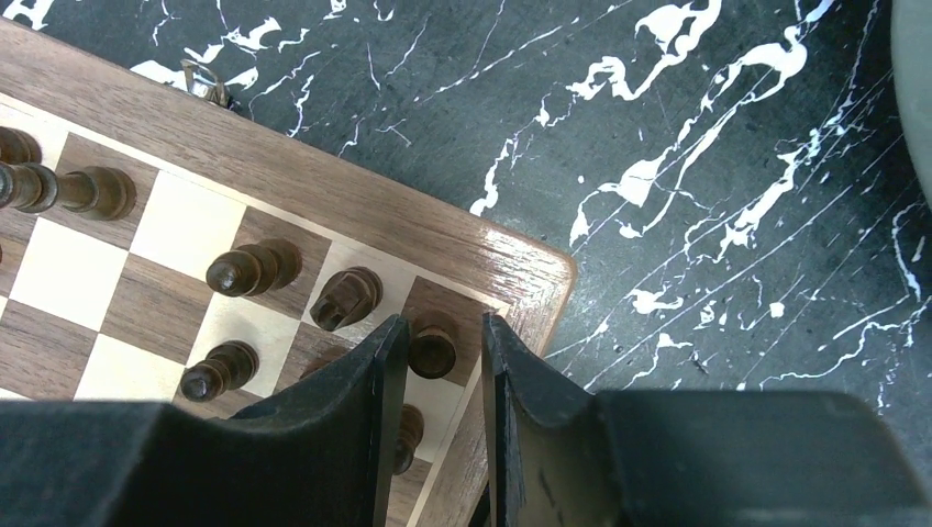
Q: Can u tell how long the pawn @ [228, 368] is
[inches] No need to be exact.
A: Maybe 1 inch.
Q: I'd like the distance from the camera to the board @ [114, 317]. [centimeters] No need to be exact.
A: Its depth is about 16 centimeters.
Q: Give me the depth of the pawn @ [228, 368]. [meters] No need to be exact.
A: That's 0.15 meters.
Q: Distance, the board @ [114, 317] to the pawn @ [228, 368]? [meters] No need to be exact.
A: About 0.05 meters, straight-line.
